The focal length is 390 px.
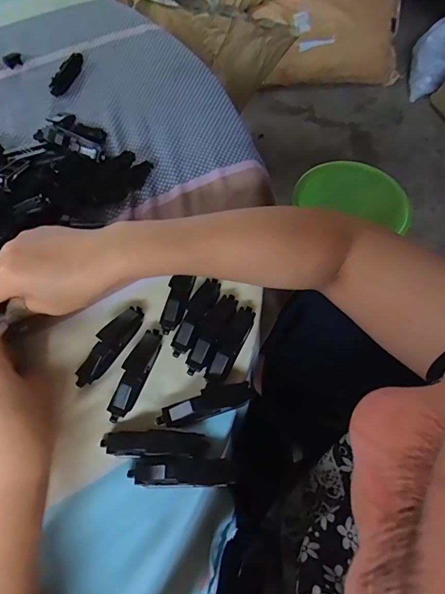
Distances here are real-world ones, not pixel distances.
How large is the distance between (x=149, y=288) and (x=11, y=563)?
0.225 meters

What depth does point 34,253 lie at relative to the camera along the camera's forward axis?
28.6 cm

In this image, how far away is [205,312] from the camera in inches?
14.21

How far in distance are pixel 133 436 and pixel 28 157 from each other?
1.064ft

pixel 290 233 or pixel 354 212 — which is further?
pixel 354 212

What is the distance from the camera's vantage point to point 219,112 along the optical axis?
19.80 inches

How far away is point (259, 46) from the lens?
113.9 centimetres

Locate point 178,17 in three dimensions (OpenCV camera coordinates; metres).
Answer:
(-0.115, -0.729, 1.019)

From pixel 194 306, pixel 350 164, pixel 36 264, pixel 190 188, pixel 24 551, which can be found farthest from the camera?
pixel 350 164

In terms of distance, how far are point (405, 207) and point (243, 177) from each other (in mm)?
939

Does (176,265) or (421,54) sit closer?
(176,265)

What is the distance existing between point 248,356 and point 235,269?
78 millimetres

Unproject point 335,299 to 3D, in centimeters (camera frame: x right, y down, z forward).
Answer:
(10.3, 0.2, 35.7)

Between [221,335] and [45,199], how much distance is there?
0.706 feet

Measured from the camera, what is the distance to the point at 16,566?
0.729ft

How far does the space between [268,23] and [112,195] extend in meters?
0.939

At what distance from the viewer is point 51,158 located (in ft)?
1.420

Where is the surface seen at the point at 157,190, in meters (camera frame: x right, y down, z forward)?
(-0.072, -0.118, 0.434)

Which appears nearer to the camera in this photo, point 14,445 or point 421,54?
point 14,445

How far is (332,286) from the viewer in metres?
0.349

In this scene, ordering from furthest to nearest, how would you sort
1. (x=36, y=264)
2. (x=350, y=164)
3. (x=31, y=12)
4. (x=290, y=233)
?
(x=350, y=164)
(x=31, y=12)
(x=290, y=233)
(x=36, y=264)

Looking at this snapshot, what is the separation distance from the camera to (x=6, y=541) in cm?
22.5

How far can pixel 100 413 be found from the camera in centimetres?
31.7
